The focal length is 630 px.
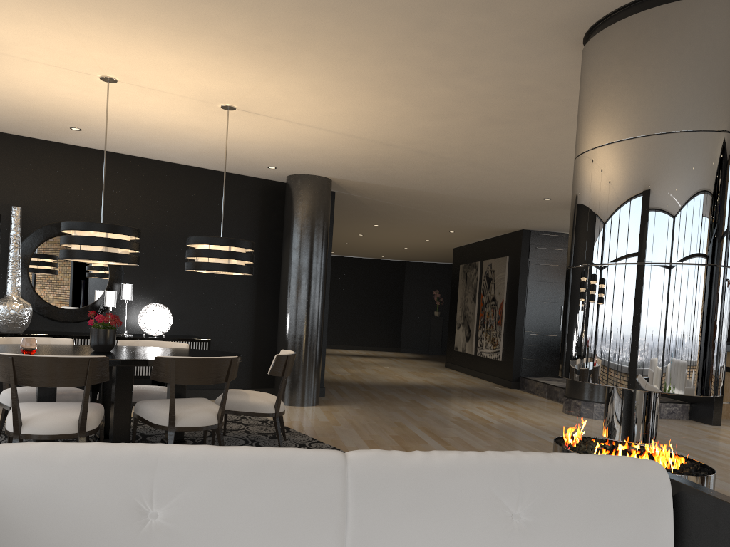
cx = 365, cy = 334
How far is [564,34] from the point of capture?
11.1 feet

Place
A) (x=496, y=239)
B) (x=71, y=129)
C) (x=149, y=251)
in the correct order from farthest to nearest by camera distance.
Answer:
(x=496, y=239), (x=149, y=251), (x=71, y=129)

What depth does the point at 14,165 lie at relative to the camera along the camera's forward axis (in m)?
6.33

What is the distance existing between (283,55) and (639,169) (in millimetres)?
2254

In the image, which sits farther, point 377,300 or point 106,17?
point 377,300

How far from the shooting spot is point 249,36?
12.0ft

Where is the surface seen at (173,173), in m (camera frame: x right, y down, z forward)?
(-2.18, -1.83, 7.18)

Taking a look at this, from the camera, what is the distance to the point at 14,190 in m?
6.35

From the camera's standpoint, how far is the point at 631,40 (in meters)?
3.00

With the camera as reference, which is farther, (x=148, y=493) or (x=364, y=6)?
(x=364, y=6)

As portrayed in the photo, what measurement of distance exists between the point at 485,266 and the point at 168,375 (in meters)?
8.98

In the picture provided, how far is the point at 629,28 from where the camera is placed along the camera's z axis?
3007 millimetres

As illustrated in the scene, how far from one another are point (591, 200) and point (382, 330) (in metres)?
15.6

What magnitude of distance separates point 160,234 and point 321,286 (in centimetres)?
193

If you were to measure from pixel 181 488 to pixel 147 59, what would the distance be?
11.4 ft

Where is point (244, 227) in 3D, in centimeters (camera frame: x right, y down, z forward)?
(-147, -130, 768)

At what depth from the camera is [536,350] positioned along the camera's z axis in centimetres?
1083

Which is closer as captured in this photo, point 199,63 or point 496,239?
point 199,63

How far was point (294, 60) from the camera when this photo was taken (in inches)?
156

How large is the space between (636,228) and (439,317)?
1552 cm

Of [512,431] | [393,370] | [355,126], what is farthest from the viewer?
[393,370]

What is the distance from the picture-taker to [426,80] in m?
4.18

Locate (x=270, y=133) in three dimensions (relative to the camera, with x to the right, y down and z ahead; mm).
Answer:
(-856, -1816, 5704)
